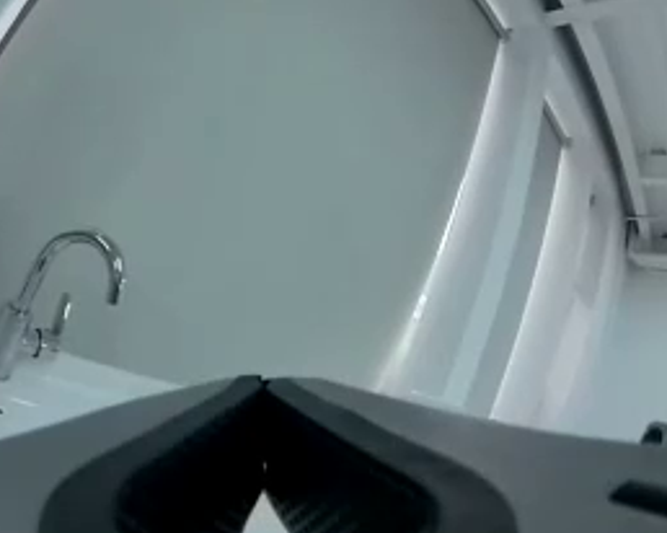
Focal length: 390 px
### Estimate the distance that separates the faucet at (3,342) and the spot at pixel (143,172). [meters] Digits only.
0.445

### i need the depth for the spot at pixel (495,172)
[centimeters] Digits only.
162.5

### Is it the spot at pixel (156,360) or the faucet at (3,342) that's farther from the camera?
spot at pixel (156,360)

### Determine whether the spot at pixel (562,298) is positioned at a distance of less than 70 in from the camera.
no

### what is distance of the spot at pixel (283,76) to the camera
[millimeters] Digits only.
926

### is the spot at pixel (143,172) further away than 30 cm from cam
yes

